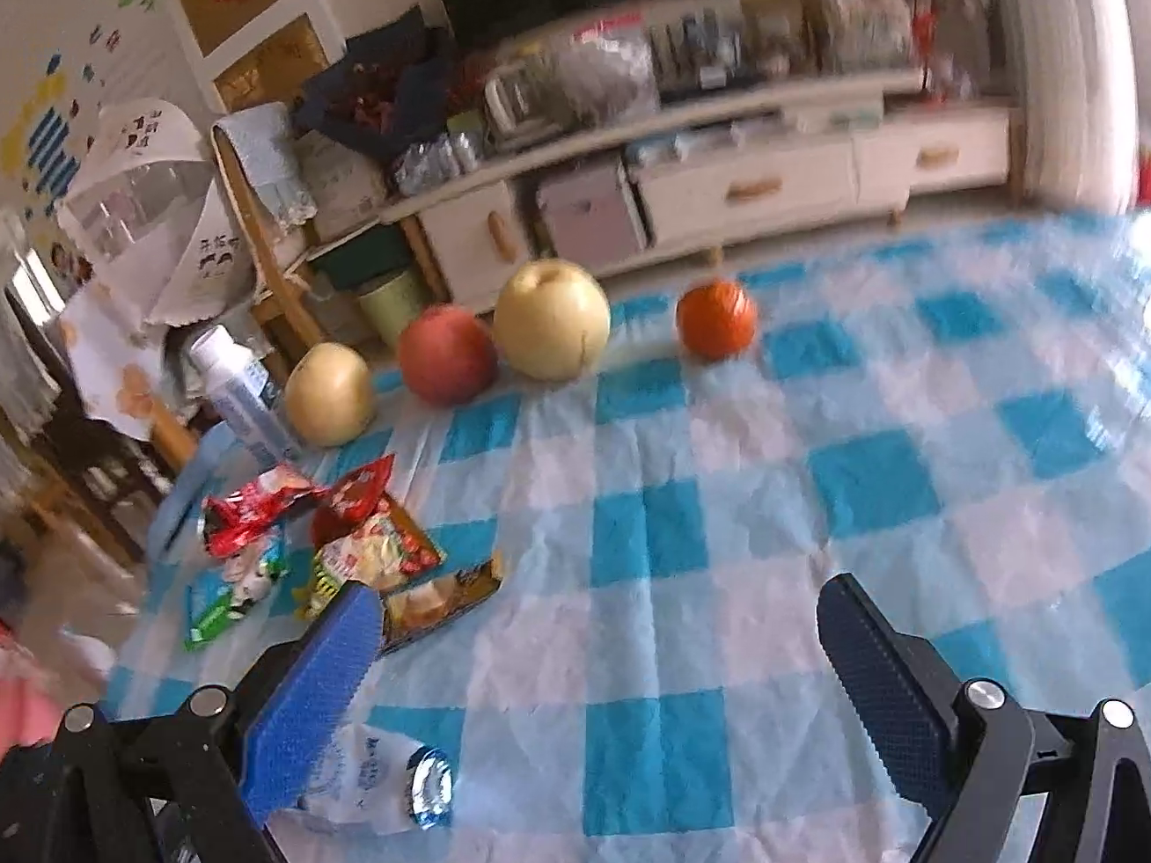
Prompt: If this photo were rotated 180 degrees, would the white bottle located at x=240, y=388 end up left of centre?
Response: No

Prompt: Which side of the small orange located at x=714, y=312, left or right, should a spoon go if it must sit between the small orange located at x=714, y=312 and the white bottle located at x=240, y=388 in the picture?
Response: Left

